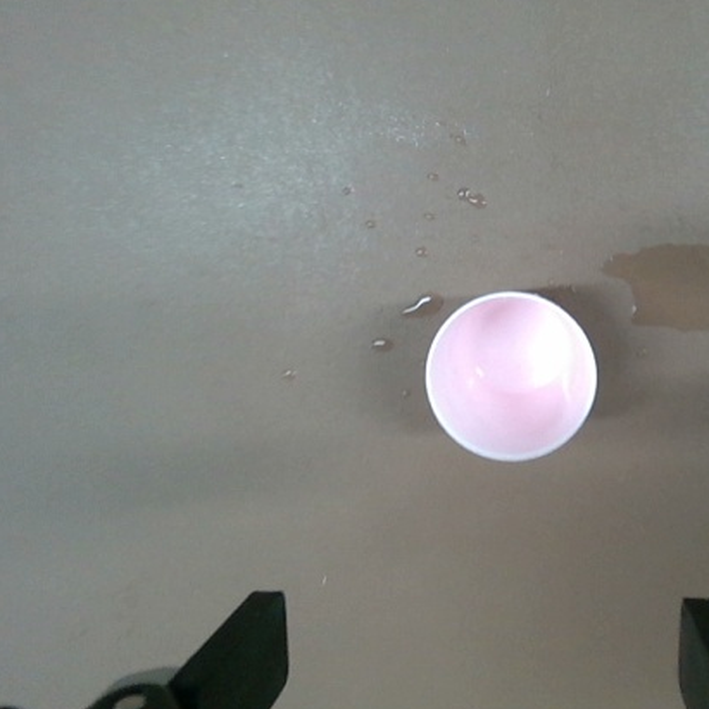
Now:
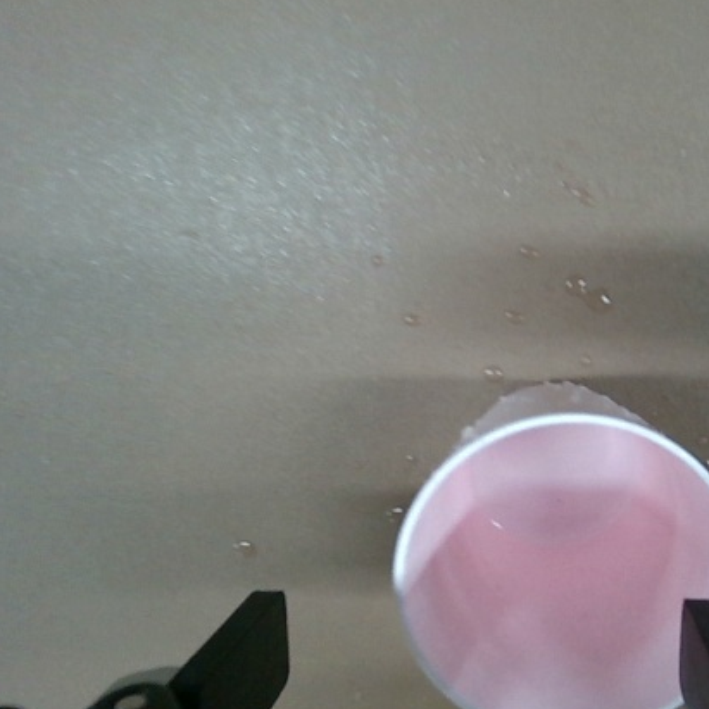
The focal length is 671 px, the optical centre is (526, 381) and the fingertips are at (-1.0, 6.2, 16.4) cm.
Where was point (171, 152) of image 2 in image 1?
[221, 139]
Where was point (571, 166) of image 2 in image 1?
[452, 123]
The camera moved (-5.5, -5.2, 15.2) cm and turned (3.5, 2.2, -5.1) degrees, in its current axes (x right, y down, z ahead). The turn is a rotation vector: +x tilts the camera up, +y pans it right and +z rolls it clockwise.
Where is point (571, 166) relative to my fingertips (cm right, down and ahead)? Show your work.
Same point in image 1: (452, 123)
Lens distortion: small
Corrected for the turn = (452, 123) rotated by (-3.5, -2.2, 5.1) degrees = (449, 161)
Disparity in x = 449 - 571 = -122 px
Pixels from centre = 449 - 526 = -77 px
Depth = (focal length * move right - pixels from centre * move ahead) / disparity = (671 * (-5.5) - (-77) * 15.2) / (-122) = (-3690.5 - (-1170.4)) / (-122) = -2520.1 / (-122) = 20.7 cm
Right of the camera = (x - centre x) * depth / focal length = (571 - 526) * 20.7 / 671 = 1.4 cm
Down from the camera = (y - centre y) * depth / focal length = (166 - 381) * 20.7 / 671 = -6.6 cm
From the fingertips = (right, down, depth) - fingertips = (1.4, -6.6, 20.7) - (-1.0, 6.2, 16.4) = (2.4, -12.8, 4.3) cm
Between the fingers? no
